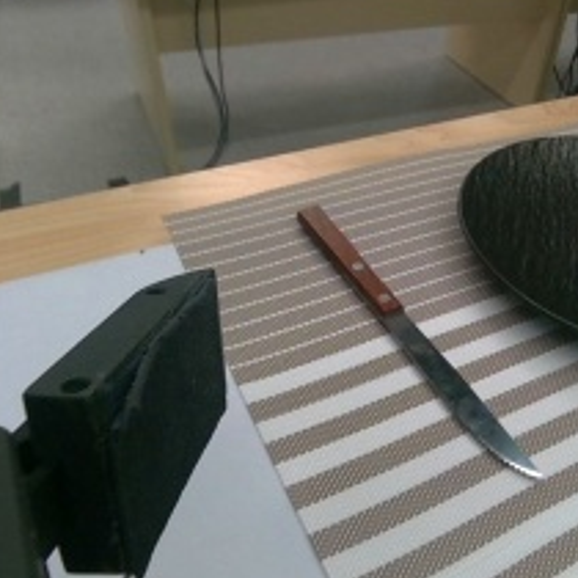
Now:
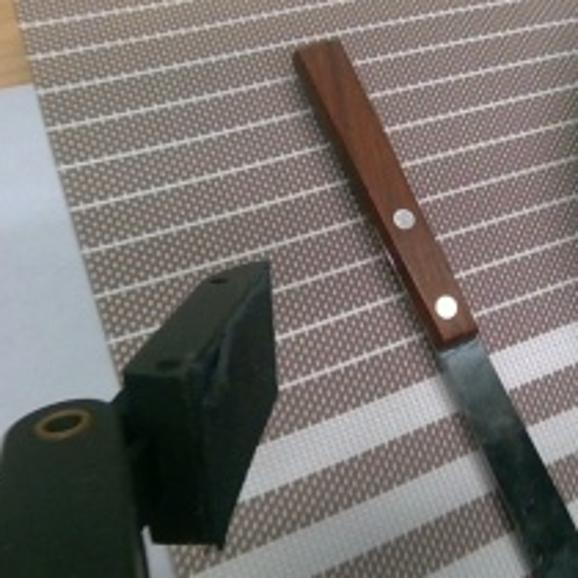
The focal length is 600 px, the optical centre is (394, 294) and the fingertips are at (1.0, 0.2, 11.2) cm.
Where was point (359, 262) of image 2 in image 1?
[338, 294]
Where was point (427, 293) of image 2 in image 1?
[374, 293]
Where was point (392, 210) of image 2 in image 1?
[351, 263]
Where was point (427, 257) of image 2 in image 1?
[372, 280]
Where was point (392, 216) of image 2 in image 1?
[351, 265]
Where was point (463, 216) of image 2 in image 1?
[393, 270]
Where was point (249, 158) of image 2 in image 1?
[278, 259]
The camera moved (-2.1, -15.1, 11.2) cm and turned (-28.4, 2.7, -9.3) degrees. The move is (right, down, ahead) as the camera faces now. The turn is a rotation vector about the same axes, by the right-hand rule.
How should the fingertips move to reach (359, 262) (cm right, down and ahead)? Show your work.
In image 1: (338, 294)
Lens distortion: small
Without the rotation = (338, 294) rotated by (28.4, -2.7, 9.3) degrees = (327, -44)
Parallax in y = -44 − 262 = -306 px
Pixels from centre = -44 − 294 = -338 px
Depth = (focal length × move down − pixels from centre × move ahead) ÷ parallax = (600 × (-15.1) − (-338) × 11.2) ÷ (-306) = (-9060 − (-3785.6)) ÷ (-306) = -5274.4 ÷ (-306) = 17.2 cm
Right of the camera = (x − centre x) × depth ÷ focal length = (359 − 394) × 17.2 ÷ 600 = -1.0 cm
Down from the camera = (y − centre y) × depth ÷ focal length = (262 − 294) × 17.2 ÷ 600 = -0.9 cm
From the fingertips = (right, down, depth) − fingertips = (-1.0, -0.9, 17.2) − (1.0, 0.2, 11.2) = (-2.0, -1.1, 6.0) cm
Is that point where the fingertips would close? no
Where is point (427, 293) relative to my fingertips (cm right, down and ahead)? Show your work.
In image 1: (374, 293)
Lens distortion: small
Without the rotation = (374, 293) rotated by (28.4, -2.7, 9.3) degrees = (368, -37)
Parallax in y = -37 − 293 = -330 px
Pixels from centre = -37 − 294 = -331 px
Depth = (focal length × move down − pixels from centre × move ahead) ÷ parallax = (600 × (-15.1) − (-331) × 11.2) ÷ (-330) = (-9060 − (-3707.2)) ÷ (-330) = -5352.8 ÷ (-330) = 16.2 cm
Right of the camera = (x − centre x) × depth ÷ focal length = (427 − 394) × 16.2 ÷ 600 = 0.9 cm
Down from the camera = (y − centre y) × depth ÷ focal length = (293 − 294) × 16.2 ÷ 600 = 0.0 cm
From the fingertips = (right, down, depth) − fingertips = (0.9, 0.0, 16.2) − (1.0, 0.2, 11.2) = (-0.1, -0.2, 5.0) cm
Is that point where the fingertips would close? no
